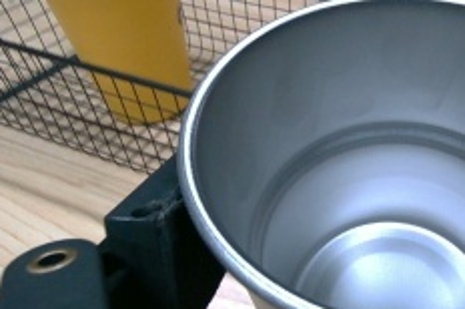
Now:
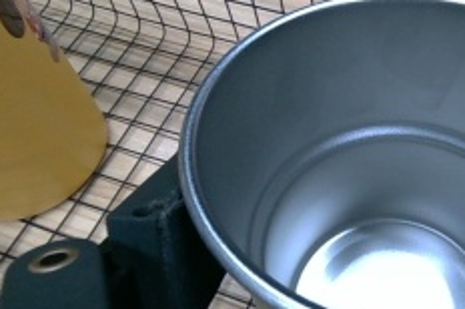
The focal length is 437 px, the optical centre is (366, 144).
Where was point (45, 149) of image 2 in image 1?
[172, 81]
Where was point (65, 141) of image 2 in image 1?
[179, 82]
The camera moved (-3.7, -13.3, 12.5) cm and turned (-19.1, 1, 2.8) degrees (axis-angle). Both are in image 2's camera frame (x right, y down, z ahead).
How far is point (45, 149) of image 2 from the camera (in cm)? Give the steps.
Same point in image 1: (172, 81)
Lens distortion: small
With the camera's turn undone = (172, 81) rotated by (19.1, -1, -2.8) degrees = (134, -71)
Parallax in y = -71 − 149 = -220 px
Pixels from centre = -71 − 144 = -215 px
Depth = (focal length × move down − pixels from centre × move ahead) / parallax = (437 × (-13.3) − (-215) × 12.5) / (-220) = (-5812.1 − (-2687.5)) / (-220) = -3124.6 / (-220) = 14.2 cm
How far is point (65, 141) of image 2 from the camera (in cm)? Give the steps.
Same point in image 1: (179, 82)
Lens distortion: small
With the camera's turn undone = (179, 82) rotated by (19.1, -1, -2.8) degrees = (142, -70)
Parallax in y = -70 − 141 = -211 px
Pixels from centre = -70 − 144 = -214 px
Depth = (focal length × move down − pixels from centre × move ahead) / parallax = (437 × (-13.3) − (-214) × 12.5) / (-211) = (-5812.1 − (-2675)) / (-211) = -3137.1 / (-211) = 14.9 cm
